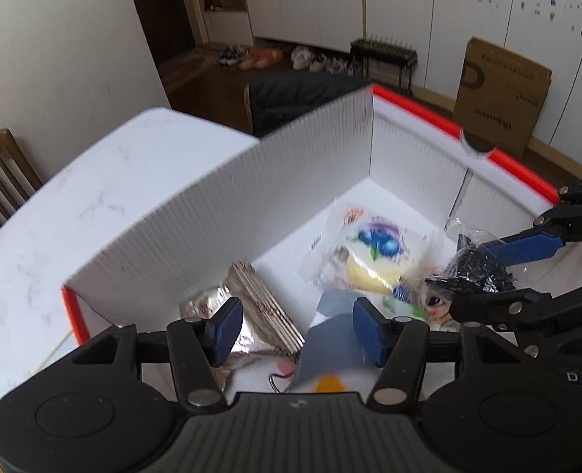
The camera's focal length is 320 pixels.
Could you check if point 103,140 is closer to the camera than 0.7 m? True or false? True
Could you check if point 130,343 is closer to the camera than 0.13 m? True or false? True
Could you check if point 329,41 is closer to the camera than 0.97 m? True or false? False
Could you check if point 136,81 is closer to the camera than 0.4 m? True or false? False
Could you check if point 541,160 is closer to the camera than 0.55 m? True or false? False
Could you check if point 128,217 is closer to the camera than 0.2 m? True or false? False
